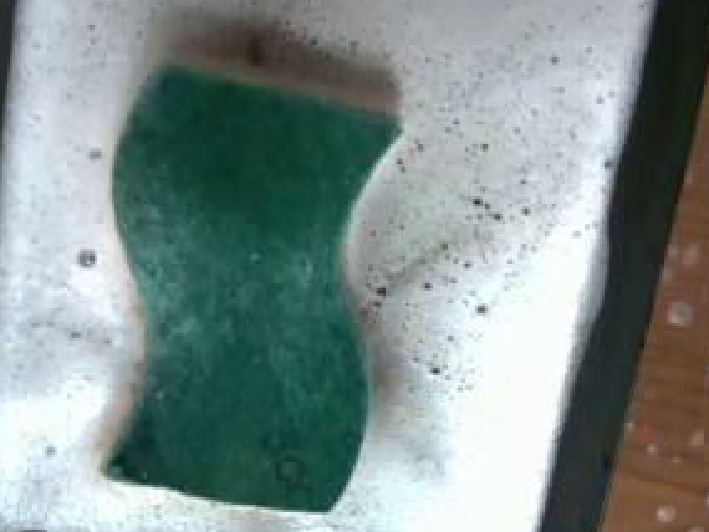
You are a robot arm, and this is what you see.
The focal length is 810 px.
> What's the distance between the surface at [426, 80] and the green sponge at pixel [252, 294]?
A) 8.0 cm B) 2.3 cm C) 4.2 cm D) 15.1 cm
A)
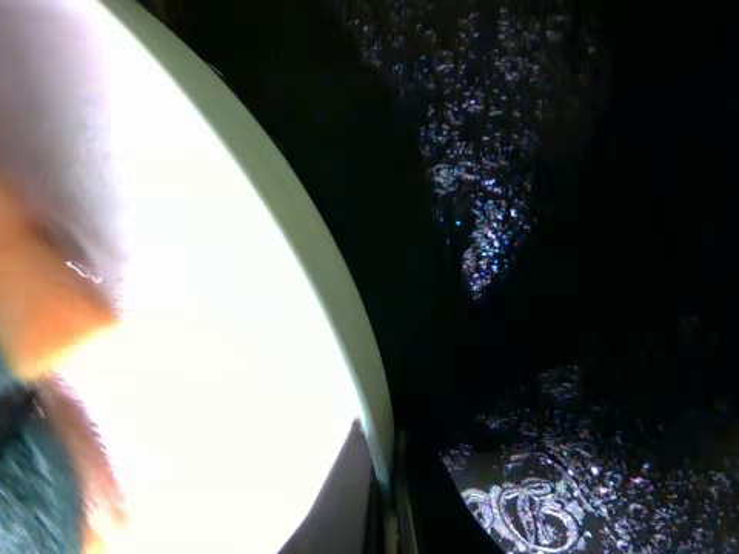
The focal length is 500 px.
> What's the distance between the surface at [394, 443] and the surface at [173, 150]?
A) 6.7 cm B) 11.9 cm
A)
